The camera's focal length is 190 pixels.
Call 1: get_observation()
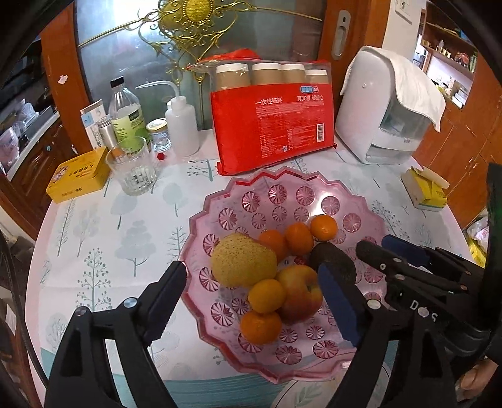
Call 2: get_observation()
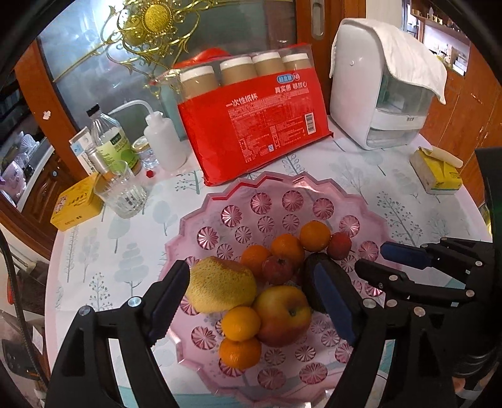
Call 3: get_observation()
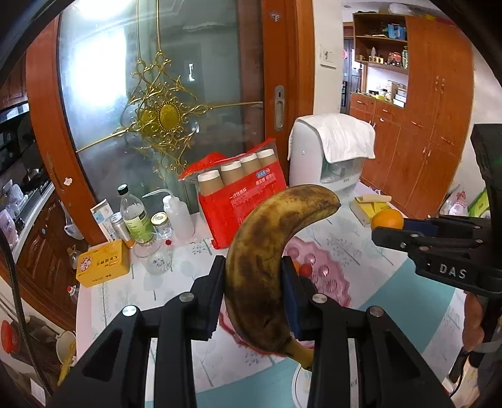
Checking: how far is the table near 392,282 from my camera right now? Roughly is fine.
39 centimetres

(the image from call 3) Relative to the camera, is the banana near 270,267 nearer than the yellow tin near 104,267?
Yes

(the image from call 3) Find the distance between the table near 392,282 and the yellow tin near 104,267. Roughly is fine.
79 centimetres

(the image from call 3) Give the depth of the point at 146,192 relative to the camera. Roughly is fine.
56 centimetres

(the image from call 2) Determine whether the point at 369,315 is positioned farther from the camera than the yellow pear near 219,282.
No

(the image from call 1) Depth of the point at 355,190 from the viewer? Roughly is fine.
37 centimetres

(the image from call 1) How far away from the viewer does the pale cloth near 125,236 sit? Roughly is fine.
28 centimetres

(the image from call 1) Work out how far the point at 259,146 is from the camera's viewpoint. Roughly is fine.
33 centimetres

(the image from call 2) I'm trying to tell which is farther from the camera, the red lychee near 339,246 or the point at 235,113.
The point at 235,113

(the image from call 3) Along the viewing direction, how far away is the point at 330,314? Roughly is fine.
7 centimetres

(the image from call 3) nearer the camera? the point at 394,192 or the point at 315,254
The point at 315,254

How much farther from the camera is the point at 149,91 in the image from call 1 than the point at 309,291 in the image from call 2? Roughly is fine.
16 centimetres

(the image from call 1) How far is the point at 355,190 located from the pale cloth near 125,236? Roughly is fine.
45 centimetres

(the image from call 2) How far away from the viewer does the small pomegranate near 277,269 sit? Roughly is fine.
19 centimetres

